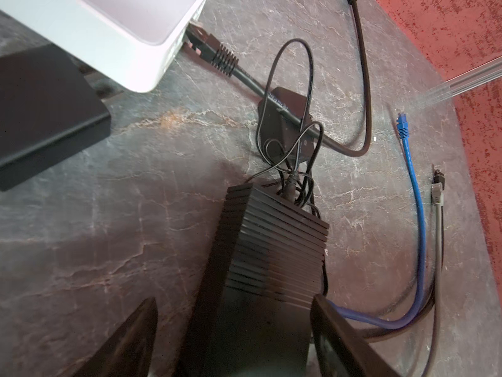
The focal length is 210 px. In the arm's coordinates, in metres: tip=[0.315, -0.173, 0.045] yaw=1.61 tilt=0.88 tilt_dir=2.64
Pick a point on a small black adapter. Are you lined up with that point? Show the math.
Small black adapter: at (285, 127)
Spot straight below the gripper: (226, 307)
Gap right in the picture ~ 0.051 m
Gap up in the picture ~ 0.103 m
Picture right, in the arm's axes = (cos(yaw), sin(yaw)) = (cos(1.61), sin(1.61)) = (-0.039, 0.999)
Picture up, in the arm's axes = (-sin(yaw), cos(yaw)) = (-0.999, -0.039)
Move = gap right * picture right + gap up * picture up = 0.051 * (-0.039, 0.999) + 0.103 * (-0.999, -0.039) = (-0.105, 0.047) m
Target = tip + move = (0.315, -0.173) + (-0.105, 0.047) = (0.210, -0.126) m
Length of the move = sqrt((-0.105)**2 + 0.047**2) = 0.115 m
Lined up (within 0.02 m)? 0.115 >= 0.02, so no
